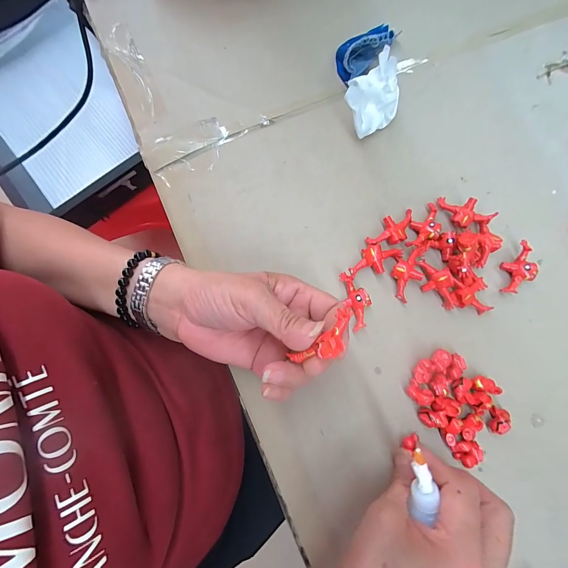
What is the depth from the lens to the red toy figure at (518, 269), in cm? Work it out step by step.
Opposite edges: (524, 239), (500, 291)
Physical size across the line of sight: about 5.1 cm
Apparent size = sqrt((524 - 500)^2 + (291 - 239)^2) = 57 px
Focal length: about 300 px
Distance = focal length * physical size / apparent size = 300 * 5.1 / 57 = 26.8 cm
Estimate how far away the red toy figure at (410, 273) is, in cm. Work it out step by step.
Opposite edges: (426, 249), (395, 296)
Physical size across the line of sight: about 4.9 cm
Apparent size = sqrt((426 - 395)^2 + (296 - 249)^2) = 56 px
Distance = focal length * physical size / apparent size = 300 * 4.9 / 56 = 26.2 cm
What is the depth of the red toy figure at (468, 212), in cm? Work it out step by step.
Opposite edges: (436, 200), (497, 214)
Physical size across the line of sight: about 5.7 cm
Apparent size = sqrt((497 - 436)^2 + (214 - 200)^2) = 63 px
Distance = focal length * physical size / apparent size = 300 * 5.7 / 63 = 27.1 cm
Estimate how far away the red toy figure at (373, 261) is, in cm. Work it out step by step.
Opposite edges: (348, 270), (402, 250)
Physical size across the line of sight: about 5.0 cm
Apparent size = sqrt((402 - 348)^2 + (270 - 250)^2) = 58 px
Distance = focal length * physical size / apparent size = 300 * 5.0 / 58 = 25.9 cm
